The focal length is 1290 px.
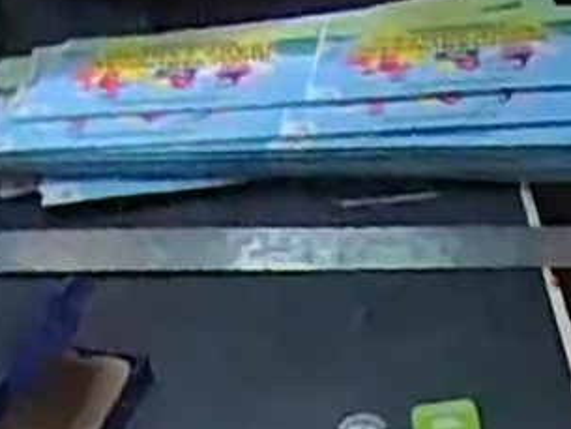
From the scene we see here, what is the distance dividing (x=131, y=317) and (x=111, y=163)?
11.3 centimetres

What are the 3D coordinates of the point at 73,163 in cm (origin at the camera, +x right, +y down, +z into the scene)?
(-10.5, -2.5, 65.4)

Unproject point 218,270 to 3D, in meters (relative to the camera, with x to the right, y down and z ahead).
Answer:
(-0.031, 0.026, 0.604)

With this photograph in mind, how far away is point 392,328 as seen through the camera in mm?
560

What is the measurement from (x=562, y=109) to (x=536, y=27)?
0.08 m

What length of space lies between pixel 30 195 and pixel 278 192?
12.7 centimetres

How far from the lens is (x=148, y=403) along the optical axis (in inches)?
21.18

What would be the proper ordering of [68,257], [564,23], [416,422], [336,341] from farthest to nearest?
[564,23]
[68,257]
[336,341]
[416,422]

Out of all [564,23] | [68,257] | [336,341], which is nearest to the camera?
[336,341]

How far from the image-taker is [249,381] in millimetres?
544

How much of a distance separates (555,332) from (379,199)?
0.12m

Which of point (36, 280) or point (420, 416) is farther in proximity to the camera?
point (36, 280)

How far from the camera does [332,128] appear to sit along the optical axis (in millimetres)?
636

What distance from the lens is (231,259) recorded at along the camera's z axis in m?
0.60

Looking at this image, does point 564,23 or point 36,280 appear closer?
point 36,280

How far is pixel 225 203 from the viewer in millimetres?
628

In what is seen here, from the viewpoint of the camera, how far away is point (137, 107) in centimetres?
67.5

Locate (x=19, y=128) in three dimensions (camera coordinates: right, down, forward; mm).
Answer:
(-136, -44, 672)

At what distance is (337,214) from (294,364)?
91mm

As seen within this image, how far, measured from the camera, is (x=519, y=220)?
23.34 inches

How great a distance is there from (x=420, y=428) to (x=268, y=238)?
13.7cm

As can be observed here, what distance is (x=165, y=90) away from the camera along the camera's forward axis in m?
0.69
